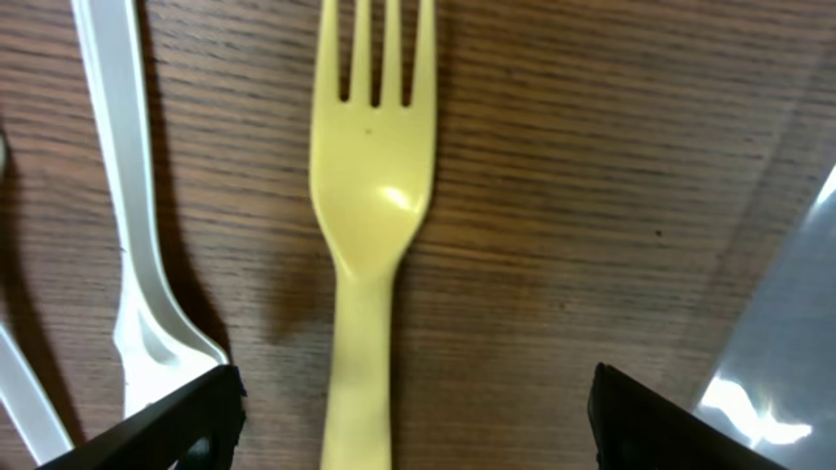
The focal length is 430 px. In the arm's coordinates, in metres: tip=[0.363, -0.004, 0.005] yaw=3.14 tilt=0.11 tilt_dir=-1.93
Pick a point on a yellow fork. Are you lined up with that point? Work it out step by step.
Yellow fork: at (372, 142)
Where the gripper would land: (412, 343)
Offset right in the image ≈ -0.009 m
Offset up in the image ≈ 0.052 m
Image right, in the arm's axes = (cos(yaw), sin(yaw)) = (cos(3.14), sin(3.14)) = (-1.000, 0.002)
Image up, in the arm's axes = (-sin(yaw), cos(yaw)) = (-0.002, -1.000)
Move = offset right × image right + offset up × image up = -0.009 × (-1.000, 0.002) + 0.052 × (-0.002, -1.000) = (0.009, -0.052) m
New position = tip + move = (0.363, -0.004) + (0.009, -0.052) = (0.372, -0.056) m
Distance to move = √(0.009² + (-0.052)²) = 0.053 m
Lined up (within 0.02 m)? 0.053 ≥ 0.02, so no
